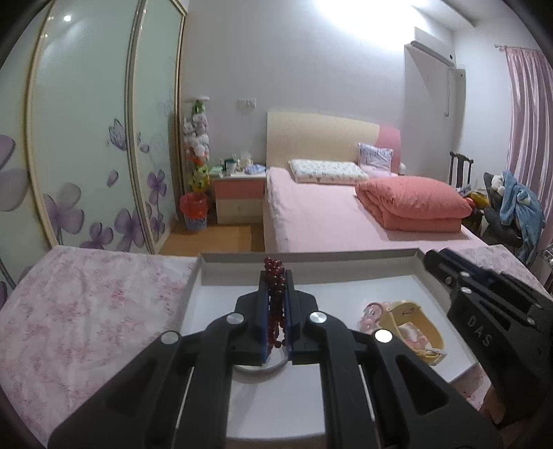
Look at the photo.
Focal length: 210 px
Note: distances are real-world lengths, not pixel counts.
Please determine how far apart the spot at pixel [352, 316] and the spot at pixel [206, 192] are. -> Roughly 1.89 metres.
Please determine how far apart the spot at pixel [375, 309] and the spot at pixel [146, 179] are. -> Roughly 1.57 metres.
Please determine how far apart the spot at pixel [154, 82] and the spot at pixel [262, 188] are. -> Roughly 1.30 metres.
